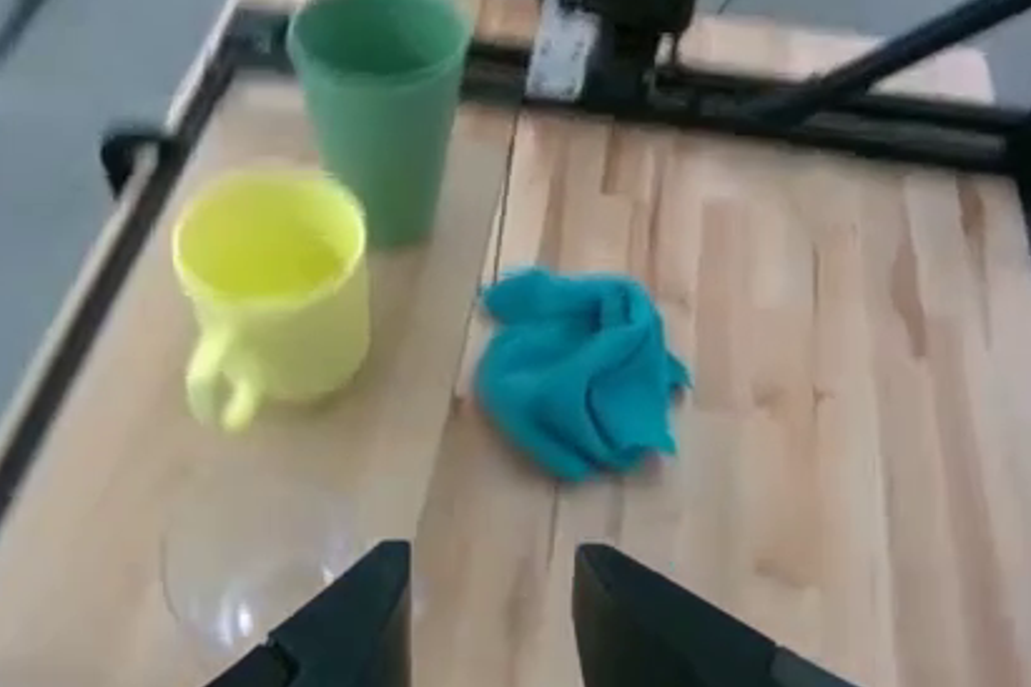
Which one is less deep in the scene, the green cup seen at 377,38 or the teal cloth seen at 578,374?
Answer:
The green cup
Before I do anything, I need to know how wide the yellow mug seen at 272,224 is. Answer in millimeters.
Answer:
79 mm
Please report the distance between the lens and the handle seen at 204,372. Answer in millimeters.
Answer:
342 mm
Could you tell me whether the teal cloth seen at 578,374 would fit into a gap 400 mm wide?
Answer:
Yes
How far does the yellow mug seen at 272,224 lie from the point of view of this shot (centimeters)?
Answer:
39.5 cm
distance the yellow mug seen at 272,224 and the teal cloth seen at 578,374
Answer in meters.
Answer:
0.236 m
